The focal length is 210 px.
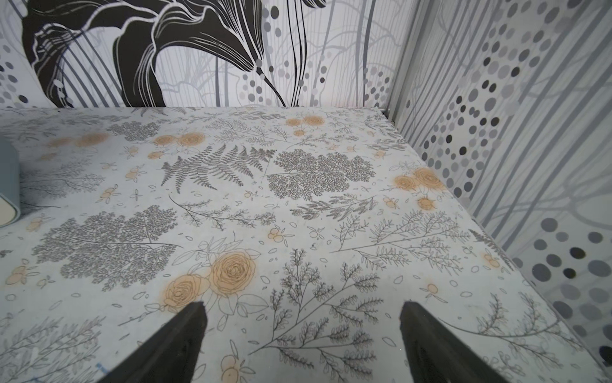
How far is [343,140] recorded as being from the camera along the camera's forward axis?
36.8 cm

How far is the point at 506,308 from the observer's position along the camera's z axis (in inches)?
7.38

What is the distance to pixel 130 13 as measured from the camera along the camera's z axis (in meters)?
0.347

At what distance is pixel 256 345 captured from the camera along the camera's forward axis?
0.515 feet

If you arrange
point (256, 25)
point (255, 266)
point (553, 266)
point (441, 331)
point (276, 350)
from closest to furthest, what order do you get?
1. point (441, 331)
2. point (276, 350)
3. point (255, 266)
4. point (553, 266)
5. point (256, 25)

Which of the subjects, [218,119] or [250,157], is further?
[218,119]

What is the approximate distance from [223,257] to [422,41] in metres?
0.501

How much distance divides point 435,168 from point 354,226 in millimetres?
251

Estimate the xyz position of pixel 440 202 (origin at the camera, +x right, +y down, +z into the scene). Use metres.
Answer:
(0.177, 0.013, 0.276)

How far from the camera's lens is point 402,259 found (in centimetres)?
21.6

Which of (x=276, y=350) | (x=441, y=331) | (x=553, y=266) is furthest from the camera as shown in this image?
(x=553, y=266)

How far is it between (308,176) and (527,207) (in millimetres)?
274

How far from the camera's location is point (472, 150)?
330mm

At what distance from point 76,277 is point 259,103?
0.379m

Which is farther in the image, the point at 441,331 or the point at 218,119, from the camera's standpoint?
the point at 218,119

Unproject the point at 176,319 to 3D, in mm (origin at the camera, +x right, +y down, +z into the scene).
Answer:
(-47, 44, 80)

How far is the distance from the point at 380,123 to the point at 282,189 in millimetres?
258

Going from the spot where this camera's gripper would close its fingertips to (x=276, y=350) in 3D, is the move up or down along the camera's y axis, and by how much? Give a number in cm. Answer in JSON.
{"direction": "down", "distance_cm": 5.7}

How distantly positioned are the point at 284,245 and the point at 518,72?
353 mm

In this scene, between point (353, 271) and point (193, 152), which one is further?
point (193, 152)

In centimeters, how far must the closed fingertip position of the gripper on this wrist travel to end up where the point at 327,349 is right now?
8.7

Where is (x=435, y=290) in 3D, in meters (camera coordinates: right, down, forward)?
(0.121, 0.084, 0.196)

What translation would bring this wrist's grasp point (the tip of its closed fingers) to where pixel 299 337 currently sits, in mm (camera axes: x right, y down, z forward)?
(-3, 52, 67)

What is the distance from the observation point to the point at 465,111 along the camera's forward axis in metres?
0.341

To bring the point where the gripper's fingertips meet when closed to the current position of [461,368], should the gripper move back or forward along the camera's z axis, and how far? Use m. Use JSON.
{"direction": "back", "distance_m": 0.034}

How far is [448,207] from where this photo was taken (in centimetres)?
27.1

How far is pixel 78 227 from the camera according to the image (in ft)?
0.718
